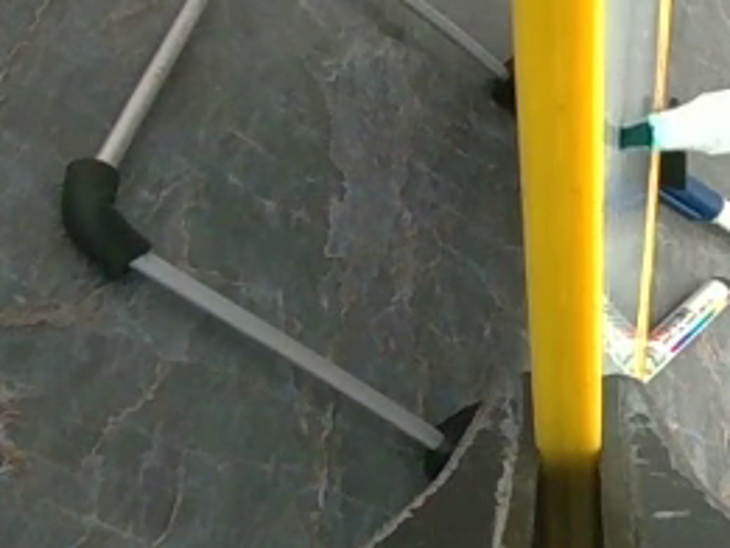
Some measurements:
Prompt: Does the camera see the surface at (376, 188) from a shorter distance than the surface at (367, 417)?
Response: No

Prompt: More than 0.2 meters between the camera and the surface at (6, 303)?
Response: Yes

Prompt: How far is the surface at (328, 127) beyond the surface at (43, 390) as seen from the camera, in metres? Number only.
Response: 0.091

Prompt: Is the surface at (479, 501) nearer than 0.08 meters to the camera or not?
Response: No

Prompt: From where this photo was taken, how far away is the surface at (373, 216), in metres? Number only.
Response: 0.324

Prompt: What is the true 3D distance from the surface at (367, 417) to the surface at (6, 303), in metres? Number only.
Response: 0.084

